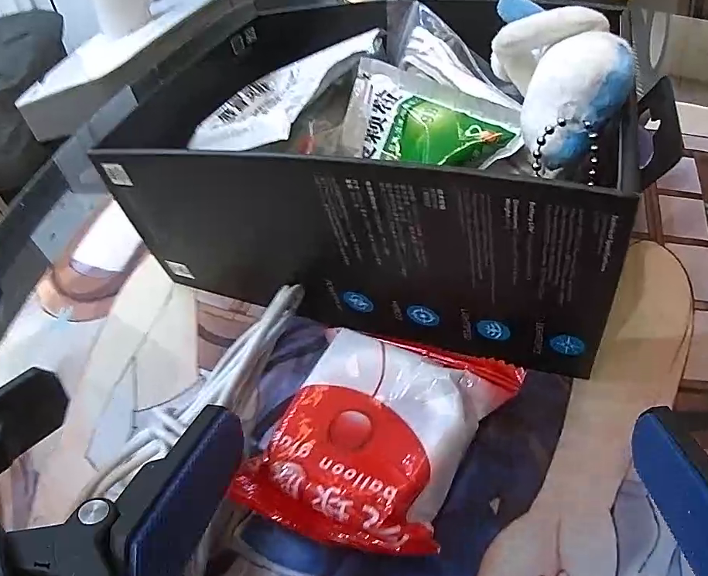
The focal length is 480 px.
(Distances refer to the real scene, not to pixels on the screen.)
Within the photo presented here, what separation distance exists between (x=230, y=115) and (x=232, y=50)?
0.157 feet

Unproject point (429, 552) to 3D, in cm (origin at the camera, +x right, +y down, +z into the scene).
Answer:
(1.6, 6.5, 10.3)

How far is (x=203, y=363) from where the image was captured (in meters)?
0.174

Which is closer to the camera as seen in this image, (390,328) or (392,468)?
(392,468)

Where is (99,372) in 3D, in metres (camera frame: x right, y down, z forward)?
(-0.113, 0.036, 0.185)

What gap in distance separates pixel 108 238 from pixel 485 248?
0.735 feet

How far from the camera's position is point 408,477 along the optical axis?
10.7 centimetres

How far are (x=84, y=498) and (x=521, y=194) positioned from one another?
0.590 feet

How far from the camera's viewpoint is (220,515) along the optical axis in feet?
0.441

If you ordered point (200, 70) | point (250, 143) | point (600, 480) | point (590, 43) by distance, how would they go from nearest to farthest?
1. point (590, 43)
2. point (600, 480)
3. point (250, 143)
4. point (200, 70)

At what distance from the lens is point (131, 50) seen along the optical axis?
912 millimetres

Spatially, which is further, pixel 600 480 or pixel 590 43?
pixel 600 480

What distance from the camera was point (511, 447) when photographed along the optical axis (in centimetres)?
12.6

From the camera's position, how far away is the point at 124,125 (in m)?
0.163

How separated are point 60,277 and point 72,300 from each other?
0.094 feet

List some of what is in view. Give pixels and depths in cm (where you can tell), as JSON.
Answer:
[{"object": "red-and-white balloon packet", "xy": [377, 441], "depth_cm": 11.5}, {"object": "white-and-blue plush toy", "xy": [562, 69], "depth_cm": 9.6}, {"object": "black box", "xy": [417, 238], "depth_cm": 11.3}, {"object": "coiled white cable", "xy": [229, 371]}]

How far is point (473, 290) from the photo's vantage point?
120mm

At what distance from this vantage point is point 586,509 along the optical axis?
10.8 centimetres
